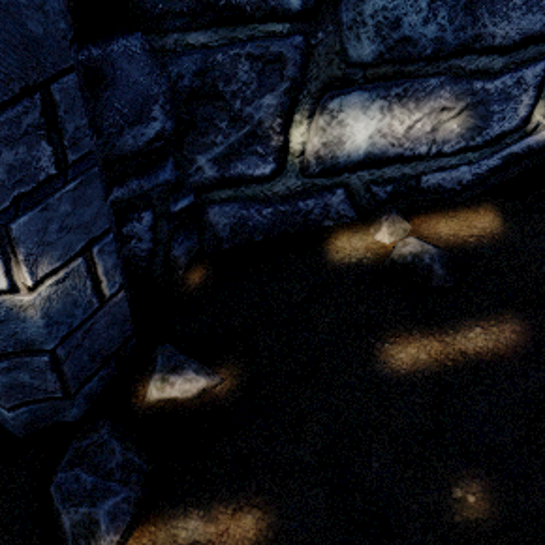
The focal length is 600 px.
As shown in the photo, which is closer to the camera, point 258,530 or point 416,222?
point 258,530

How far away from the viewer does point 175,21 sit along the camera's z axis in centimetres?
180

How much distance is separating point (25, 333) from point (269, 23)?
1.22m

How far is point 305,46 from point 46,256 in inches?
42.3

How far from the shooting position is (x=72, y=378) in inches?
75.4

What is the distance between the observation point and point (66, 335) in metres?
1.81

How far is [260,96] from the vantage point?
6.71ft

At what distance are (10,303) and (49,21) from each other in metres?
0.76

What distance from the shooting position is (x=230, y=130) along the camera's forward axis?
2.10 meters

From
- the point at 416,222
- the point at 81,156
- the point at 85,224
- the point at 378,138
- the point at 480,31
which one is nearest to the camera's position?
the point at 81,156

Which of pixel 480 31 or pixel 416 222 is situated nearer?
pixel 480 31

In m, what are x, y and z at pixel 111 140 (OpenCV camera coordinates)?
(-0.52, -0.43, 1.88)

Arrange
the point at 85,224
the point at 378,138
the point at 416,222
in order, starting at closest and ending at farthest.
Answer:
the point at 85,224, the point at 378,138, the point at 416,222

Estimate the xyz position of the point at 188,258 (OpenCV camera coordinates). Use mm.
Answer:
(-340, -62, 2367)

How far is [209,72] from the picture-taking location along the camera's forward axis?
194 cm

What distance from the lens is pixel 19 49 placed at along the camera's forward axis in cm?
129

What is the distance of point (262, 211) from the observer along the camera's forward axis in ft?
7.83

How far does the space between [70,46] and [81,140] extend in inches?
10.1

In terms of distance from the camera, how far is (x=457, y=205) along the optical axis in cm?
258

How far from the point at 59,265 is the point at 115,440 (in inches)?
22.5

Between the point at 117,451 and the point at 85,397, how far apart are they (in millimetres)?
302

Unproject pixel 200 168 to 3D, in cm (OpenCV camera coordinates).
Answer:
(-27, -39, 218)
